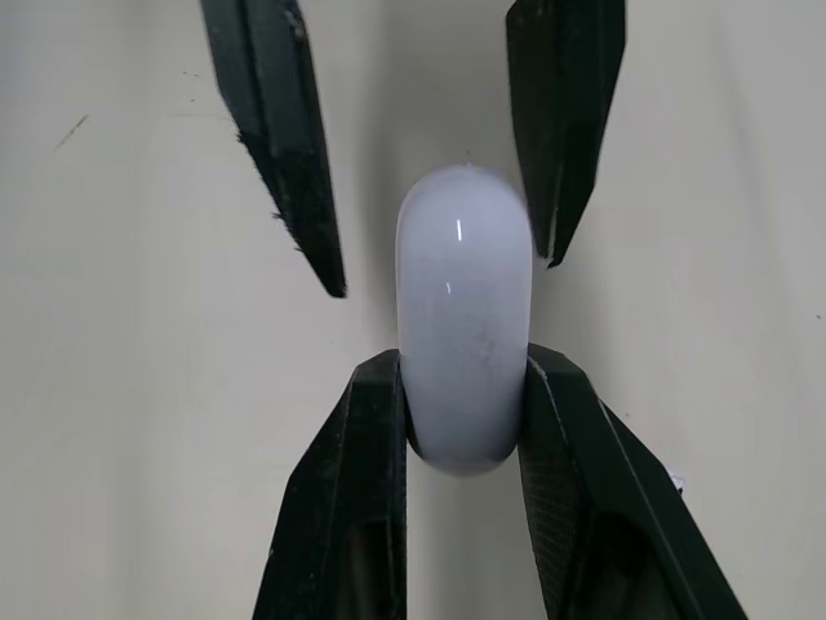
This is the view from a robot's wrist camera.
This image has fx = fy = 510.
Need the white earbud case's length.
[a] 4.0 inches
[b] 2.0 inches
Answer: b
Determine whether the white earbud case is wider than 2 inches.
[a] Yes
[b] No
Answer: b
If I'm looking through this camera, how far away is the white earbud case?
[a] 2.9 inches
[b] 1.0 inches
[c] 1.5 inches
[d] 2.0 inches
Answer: a
